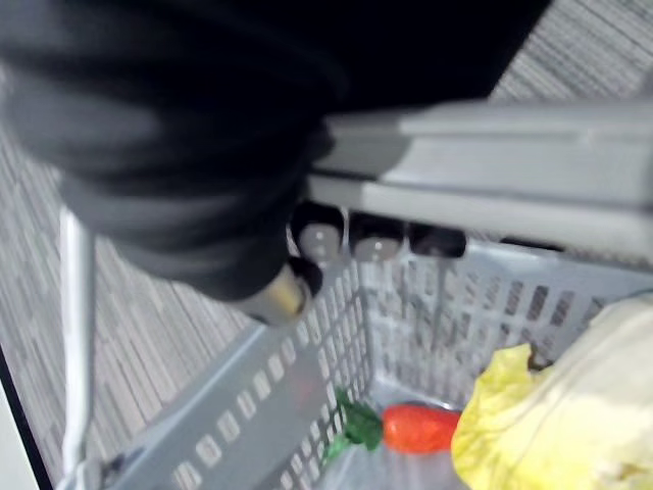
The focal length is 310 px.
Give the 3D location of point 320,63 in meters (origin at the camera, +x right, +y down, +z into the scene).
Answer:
(0.000, -0.034, 0.054)

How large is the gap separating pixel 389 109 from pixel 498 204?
0.028 metres

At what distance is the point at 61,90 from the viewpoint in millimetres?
43

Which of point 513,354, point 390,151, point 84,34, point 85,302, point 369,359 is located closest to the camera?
point 84,34

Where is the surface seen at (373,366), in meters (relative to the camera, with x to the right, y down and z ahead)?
(0.063, 0.124, 0.347)

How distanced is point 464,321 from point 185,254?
10.00 inches

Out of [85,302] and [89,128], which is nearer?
[89,128]

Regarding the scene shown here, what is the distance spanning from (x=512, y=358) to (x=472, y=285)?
0.069 m

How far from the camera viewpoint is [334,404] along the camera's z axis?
0.292 meters

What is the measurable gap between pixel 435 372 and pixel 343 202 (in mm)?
295

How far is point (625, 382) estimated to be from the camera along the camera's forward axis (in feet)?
0.591

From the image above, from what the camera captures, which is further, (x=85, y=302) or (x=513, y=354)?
(x=513, y=354)

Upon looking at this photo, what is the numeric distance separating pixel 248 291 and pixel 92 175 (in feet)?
0.134

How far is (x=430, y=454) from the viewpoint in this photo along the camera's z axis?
0.294 meters

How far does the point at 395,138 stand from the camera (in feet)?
0.200

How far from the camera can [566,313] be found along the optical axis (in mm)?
215

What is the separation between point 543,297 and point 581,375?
53 millimetres

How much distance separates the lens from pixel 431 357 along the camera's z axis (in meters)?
0.302

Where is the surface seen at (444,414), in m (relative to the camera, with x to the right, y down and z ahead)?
(0.124, 0.156, 0.304)

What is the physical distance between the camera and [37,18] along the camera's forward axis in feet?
0.120

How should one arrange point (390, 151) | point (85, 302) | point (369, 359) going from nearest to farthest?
1. point (390, 151)
2. point (85, 302)
3. point (369, 359)

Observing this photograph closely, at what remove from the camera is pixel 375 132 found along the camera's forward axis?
6.2 cm

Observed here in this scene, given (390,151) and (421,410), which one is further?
(421,410)
